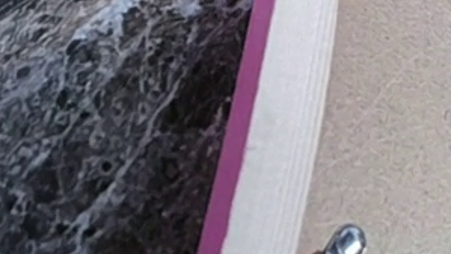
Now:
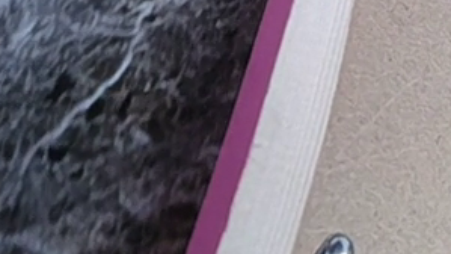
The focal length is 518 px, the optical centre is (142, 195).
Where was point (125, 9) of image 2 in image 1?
[62, 228]
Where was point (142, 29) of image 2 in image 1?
[84, 246]
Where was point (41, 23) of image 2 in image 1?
out of view
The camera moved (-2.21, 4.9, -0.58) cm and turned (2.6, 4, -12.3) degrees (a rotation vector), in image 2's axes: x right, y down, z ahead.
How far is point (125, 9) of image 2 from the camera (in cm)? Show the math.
Same point in image 1: (62, 228)
Lens distortion: too large to triangulate
Estimated depth ≈ 11.2 cm
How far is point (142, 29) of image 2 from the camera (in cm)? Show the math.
Same point in image 1: (84, 246)
Lens distortion: too large to triangulate
Estimated depth ≈ 11.2 cm
